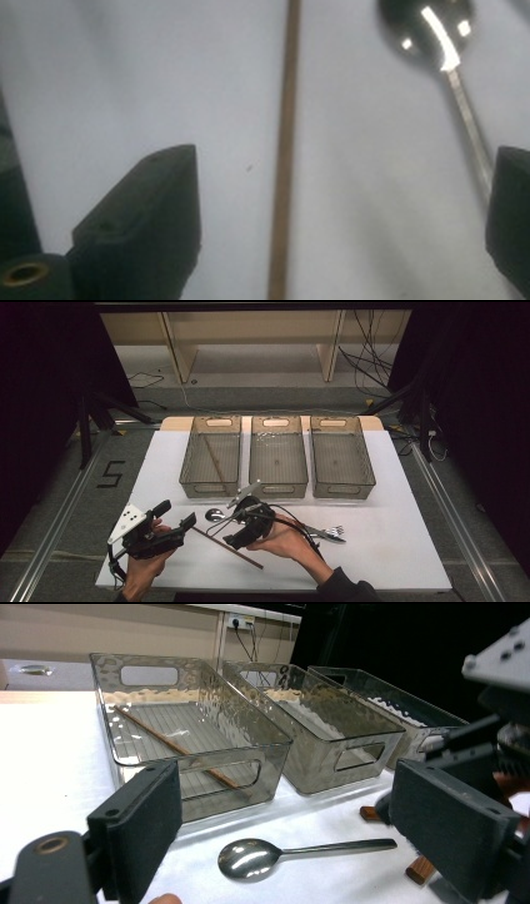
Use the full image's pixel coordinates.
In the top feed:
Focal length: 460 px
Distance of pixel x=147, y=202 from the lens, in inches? Pixel x=147, y=202 sits about 3.0 in away.
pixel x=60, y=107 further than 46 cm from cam No
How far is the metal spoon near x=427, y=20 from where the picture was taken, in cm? The camera is 18.6 cm from the metal spoon near x=427, y=20.
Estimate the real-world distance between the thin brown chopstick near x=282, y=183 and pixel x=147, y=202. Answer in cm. Around 10.5 cm, point to point.
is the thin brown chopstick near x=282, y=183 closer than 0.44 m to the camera Yes
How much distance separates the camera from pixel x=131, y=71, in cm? It's 21.0 cm away.
